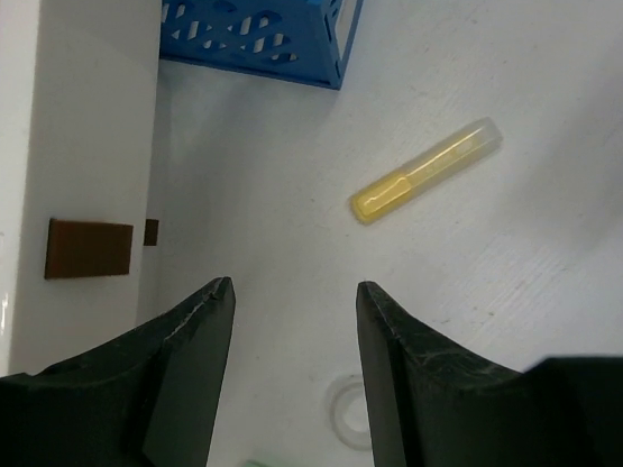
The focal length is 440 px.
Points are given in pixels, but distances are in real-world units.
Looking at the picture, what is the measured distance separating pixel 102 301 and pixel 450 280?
24.4cm

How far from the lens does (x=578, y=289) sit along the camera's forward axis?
1.034ft

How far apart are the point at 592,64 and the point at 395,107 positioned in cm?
14.1

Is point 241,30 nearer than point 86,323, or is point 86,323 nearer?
point 86,323

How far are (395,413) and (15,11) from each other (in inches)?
5.93

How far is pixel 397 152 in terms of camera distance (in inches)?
13.23

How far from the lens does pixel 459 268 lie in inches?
12.92

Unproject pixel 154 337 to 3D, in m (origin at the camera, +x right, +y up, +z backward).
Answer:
(-0.033, -0.022, -0.093)

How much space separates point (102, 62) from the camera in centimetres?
15.7

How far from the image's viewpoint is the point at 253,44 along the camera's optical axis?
0.304 metres

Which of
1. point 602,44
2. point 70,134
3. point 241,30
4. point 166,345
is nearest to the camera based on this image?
point 166,345

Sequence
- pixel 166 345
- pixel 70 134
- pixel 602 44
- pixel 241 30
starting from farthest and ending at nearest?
pixel 602 44, pixel 241 30, pixel 70 134, pixel 166 345

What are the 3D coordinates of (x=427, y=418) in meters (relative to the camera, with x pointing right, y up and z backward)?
(0.016, -0.026, -0.061)

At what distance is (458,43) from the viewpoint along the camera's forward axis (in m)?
0.330

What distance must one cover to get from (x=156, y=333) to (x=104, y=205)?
0.089m

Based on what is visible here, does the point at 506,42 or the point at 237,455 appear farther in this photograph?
the point at 237,455

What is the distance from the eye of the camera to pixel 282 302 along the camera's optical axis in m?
0.348

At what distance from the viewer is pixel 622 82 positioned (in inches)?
12.31

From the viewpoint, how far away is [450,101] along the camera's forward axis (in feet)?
1.084

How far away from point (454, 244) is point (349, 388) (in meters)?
0.136

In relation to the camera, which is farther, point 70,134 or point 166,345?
point 70,134

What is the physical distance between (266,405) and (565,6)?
375 mm

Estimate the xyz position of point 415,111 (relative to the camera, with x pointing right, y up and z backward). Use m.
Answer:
(0.079, 0.092, -0.334)
